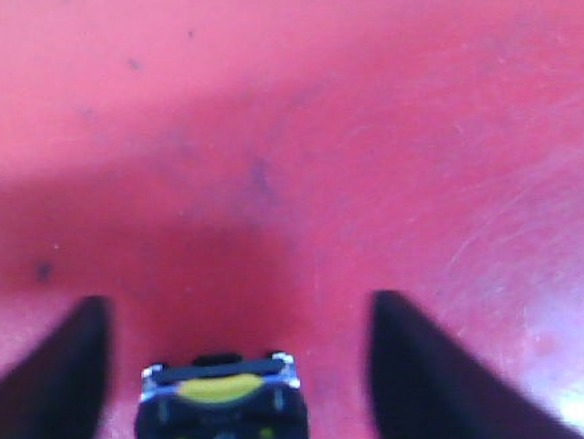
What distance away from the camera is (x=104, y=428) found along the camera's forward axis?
5.68 inches

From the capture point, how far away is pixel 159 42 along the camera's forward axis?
0.146 metres

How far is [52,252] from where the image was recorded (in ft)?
0.468

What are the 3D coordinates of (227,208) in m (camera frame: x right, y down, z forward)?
(-0.015, -0.002, 0.148)

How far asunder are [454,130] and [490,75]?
0.016 metres

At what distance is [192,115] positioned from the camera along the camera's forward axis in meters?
0.147

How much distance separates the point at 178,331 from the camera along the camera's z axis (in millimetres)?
147

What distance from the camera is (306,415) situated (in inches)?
4.80

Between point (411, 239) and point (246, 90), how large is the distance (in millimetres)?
52

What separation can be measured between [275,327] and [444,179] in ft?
0.172

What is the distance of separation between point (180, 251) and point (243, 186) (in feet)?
0.067

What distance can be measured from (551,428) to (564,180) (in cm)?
9.2

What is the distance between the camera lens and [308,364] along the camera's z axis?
0.151 m

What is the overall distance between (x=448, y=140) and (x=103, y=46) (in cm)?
8.3

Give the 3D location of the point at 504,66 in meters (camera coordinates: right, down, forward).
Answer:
(0.051, -0.037, 0.159)

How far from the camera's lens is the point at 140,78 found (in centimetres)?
14.5

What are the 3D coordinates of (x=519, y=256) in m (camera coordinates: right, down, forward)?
(0.053, 0.008, 0.160)

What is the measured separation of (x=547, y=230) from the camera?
16.1 cm
